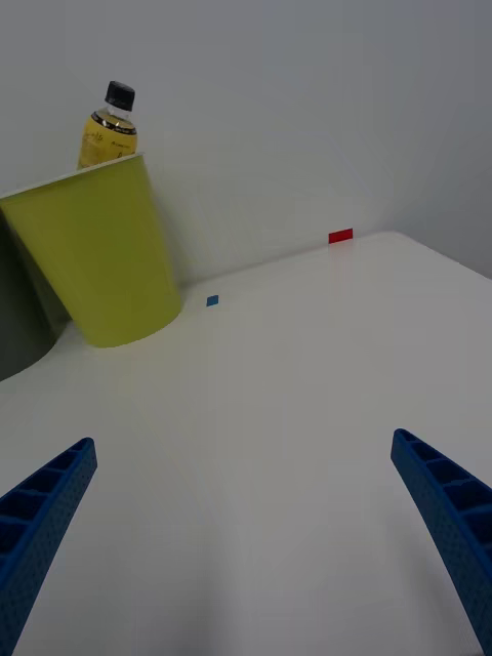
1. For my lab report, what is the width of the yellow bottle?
Approximately 2.3in.
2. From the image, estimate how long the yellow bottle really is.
Approximately 3.4in.
